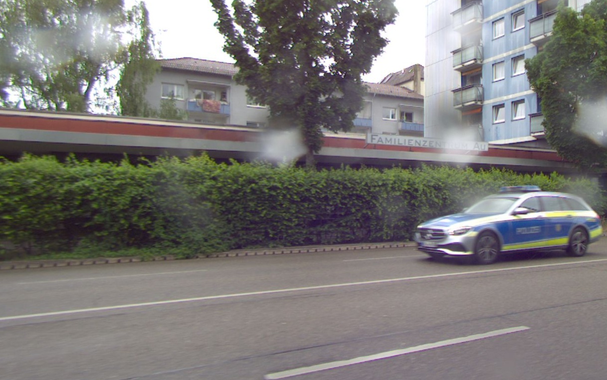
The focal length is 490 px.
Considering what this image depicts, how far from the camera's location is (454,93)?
1347 inches

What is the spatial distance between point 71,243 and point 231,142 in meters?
5.38

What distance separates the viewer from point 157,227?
12.9m

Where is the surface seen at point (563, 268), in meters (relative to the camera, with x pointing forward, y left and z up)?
(8.54, -4.82, -1.41)

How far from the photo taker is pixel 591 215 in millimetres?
11141

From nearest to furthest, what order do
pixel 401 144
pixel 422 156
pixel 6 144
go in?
pixel 6 144
pixel 422 156
pixel 401 144

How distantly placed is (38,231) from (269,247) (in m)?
5.42

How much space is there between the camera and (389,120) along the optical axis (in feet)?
179

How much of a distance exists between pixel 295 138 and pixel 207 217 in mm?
4738

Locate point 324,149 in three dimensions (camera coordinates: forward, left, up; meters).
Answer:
(17.36, -0.77, 1.38)

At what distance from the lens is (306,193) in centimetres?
1442

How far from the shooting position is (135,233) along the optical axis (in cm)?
1333

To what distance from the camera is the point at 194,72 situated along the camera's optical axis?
46.7m

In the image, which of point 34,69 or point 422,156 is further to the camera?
point 34,69

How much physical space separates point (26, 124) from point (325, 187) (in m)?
9.47

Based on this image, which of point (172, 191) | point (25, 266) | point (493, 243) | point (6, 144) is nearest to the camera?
point (493, 243)

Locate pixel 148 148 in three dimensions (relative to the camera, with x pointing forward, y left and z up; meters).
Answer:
(16.46, 4.88, 1.27)

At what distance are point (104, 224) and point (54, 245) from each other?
1.26m

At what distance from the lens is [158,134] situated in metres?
15.4

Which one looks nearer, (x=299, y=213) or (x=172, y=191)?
(x=172, y=191)

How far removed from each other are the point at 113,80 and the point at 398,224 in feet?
82.7

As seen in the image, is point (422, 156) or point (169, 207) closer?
point (169, 207)

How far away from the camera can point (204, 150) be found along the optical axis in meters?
16.8
